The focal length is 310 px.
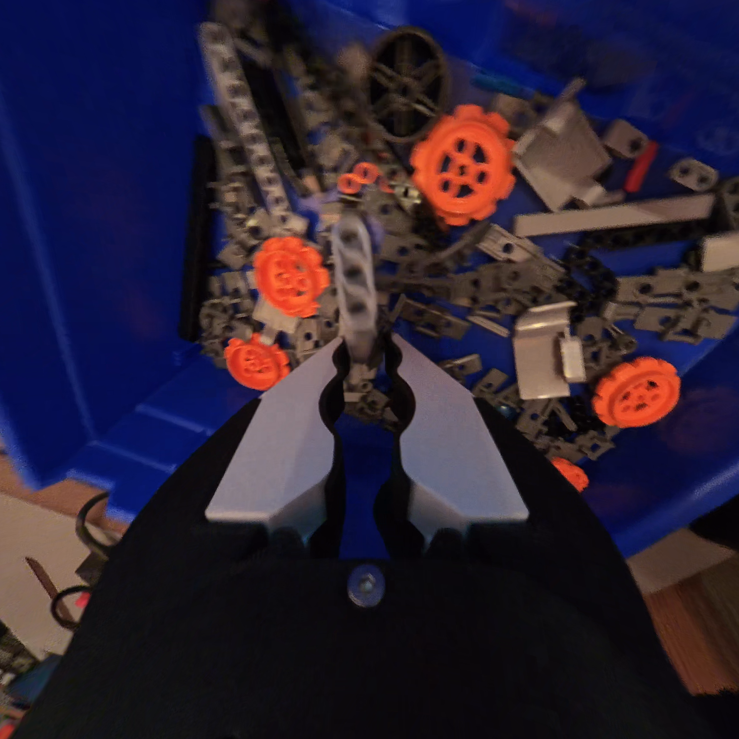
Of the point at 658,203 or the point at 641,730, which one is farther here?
the point at 658,203

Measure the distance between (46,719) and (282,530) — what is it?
0.114 feet

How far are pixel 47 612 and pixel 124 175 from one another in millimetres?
737

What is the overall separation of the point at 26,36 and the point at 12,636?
6764 millimetres

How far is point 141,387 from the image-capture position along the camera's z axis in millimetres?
167

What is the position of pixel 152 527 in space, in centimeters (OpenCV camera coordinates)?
(-4.2, 3.1, 6.1)

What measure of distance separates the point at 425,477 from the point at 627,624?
0.126 ft

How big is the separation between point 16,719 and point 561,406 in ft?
17.82

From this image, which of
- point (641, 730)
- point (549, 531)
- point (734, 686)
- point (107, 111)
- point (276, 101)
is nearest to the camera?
point (641, 730)

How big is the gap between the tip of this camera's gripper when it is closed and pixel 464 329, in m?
0.05

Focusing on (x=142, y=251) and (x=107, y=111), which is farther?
(x=142, y=251)

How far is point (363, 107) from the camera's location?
0.374ft

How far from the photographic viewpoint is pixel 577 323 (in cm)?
15.1

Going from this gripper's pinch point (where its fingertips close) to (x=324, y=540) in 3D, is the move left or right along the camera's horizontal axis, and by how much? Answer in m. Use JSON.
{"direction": "left", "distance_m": 0.019}

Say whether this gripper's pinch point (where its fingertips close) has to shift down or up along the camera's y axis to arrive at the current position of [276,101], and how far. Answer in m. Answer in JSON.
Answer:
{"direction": "up", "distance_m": 0.092}

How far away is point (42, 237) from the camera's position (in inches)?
3.90

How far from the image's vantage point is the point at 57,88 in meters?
0.09

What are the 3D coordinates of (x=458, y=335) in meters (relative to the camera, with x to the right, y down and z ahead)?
(0.048, -0.018, 0.168)

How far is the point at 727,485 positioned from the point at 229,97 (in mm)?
266

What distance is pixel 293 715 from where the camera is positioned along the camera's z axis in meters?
0.04

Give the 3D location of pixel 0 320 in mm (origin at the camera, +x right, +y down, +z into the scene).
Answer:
(-116, -15, 98)

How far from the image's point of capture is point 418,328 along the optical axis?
0.17 metres

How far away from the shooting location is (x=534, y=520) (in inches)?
2.44

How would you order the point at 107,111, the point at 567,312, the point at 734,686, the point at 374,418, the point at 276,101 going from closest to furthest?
the point at 107,111 < the point at 276,101 < the point at 567,312 < the point at 374,418 < the point at 734,686

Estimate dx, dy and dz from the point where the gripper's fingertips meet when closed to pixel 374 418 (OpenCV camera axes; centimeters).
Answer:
(0.3, 4.7, 4.9)

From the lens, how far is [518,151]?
105 millimetres

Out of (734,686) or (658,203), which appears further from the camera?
(734,686)
